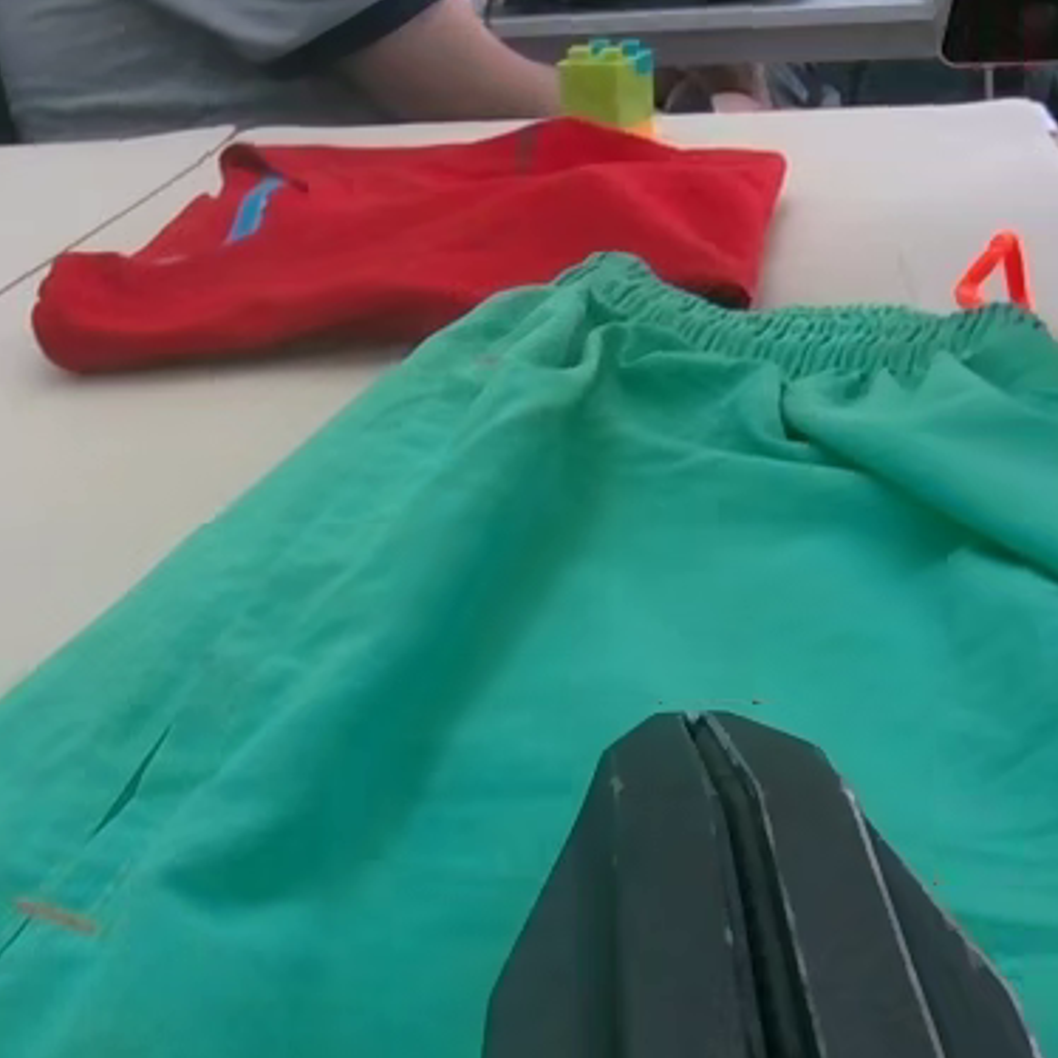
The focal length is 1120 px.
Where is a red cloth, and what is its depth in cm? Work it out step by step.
Location: (397, 219)
Opposite edges: (51, 269), (775, 197)
Size in the image = √((775 - 51)² + (269 - 197)²) = 728 px
Real size ≈ 24.1 cm
Distance = focal length · real size / size in the image = 1120 · 24.1 / 728 = 37.1 cm
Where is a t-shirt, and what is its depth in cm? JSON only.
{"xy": [103, 57], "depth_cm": 80.6}
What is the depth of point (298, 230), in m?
0.371
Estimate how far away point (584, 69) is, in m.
0.450
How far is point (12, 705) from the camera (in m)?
0.147
